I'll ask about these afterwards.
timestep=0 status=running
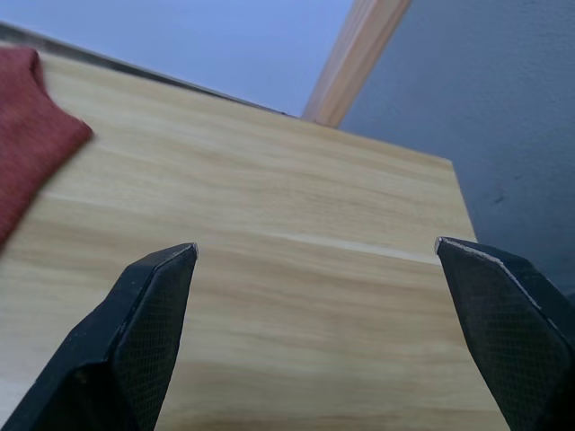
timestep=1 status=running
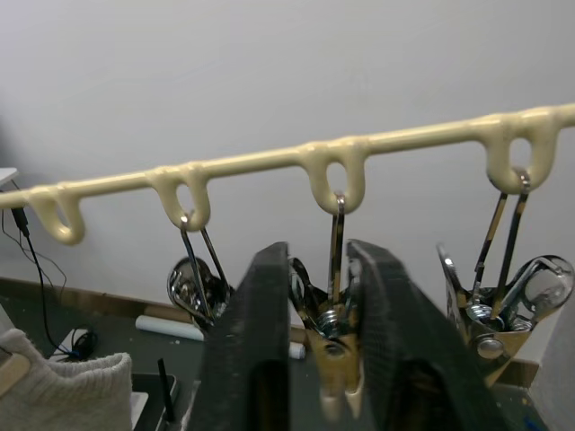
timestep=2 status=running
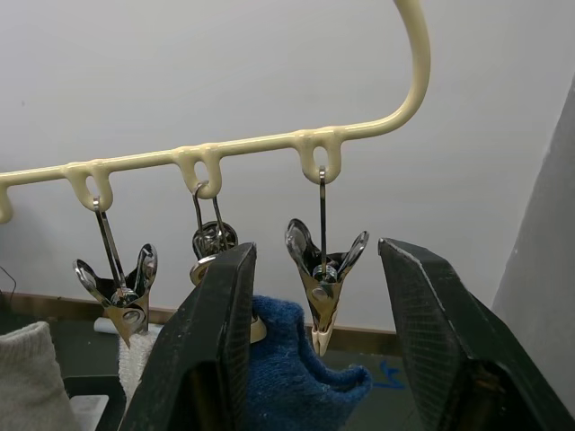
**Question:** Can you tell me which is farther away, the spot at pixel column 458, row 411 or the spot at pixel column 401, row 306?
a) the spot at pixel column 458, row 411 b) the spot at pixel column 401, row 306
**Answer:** b

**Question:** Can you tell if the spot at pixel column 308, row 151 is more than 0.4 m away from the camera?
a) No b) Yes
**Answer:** a

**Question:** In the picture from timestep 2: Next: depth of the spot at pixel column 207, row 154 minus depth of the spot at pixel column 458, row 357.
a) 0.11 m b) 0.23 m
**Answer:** a

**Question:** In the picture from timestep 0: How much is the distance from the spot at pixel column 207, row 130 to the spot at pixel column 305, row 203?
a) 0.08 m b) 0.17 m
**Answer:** a

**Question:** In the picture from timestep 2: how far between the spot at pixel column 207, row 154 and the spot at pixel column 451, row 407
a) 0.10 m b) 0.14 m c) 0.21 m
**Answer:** b

